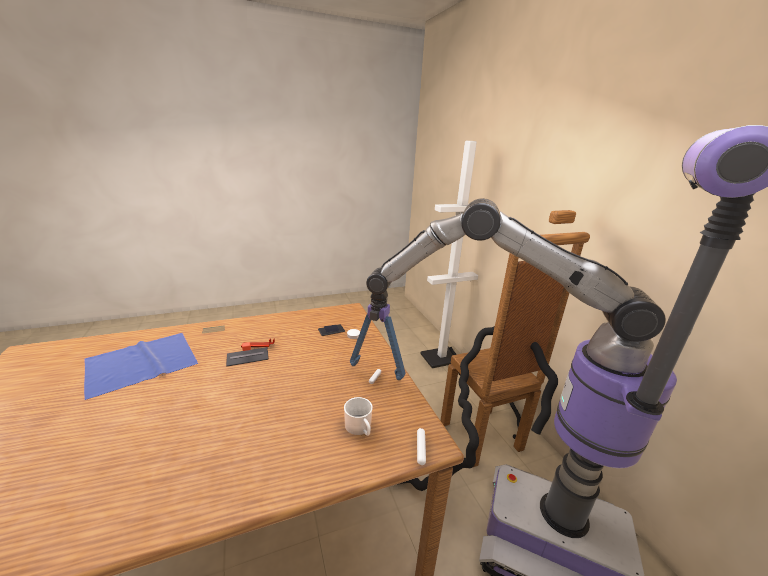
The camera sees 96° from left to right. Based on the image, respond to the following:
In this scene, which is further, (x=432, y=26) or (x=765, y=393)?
(x=432, y=26)

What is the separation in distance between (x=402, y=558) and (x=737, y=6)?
2.432m

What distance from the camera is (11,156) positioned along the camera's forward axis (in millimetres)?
2582

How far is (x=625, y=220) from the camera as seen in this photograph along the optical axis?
5.150 feet

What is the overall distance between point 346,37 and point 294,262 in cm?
212.6

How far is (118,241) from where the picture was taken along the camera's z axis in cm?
303.7

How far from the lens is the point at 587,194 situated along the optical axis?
1.732 metres

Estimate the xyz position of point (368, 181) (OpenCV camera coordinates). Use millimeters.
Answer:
(-162, -1113, 3612)

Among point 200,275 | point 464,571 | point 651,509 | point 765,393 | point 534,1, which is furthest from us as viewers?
point 200,275

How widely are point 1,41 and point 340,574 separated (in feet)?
12.659

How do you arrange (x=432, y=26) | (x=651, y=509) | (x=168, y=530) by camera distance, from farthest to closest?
(x=432, y=26) > (x=651, y=509) > (x=168, y=530)

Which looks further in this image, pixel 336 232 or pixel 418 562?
pixel 336 232

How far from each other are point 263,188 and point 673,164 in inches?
118.87

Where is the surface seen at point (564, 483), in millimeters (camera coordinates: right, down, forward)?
(728, 788, 1394)

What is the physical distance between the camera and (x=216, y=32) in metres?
2.715

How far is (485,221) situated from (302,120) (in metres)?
2.701

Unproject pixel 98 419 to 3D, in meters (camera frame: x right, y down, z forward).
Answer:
(-1.012, 0.466, 1.225)

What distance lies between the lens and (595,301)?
108.6cm

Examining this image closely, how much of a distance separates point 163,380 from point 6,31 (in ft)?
9.259

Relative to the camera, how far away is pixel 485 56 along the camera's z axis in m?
2.323

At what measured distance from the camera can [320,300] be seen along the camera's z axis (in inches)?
150.74

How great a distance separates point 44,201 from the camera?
275.2 centimetres
